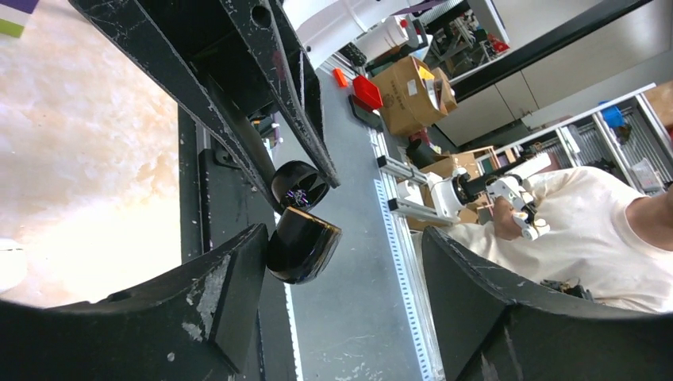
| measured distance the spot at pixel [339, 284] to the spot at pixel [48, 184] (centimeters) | 43 |
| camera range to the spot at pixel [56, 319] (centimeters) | 4 |
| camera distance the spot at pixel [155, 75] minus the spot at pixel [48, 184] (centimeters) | -18 |
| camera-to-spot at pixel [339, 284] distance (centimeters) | 61 |
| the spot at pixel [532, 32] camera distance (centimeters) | 403 |
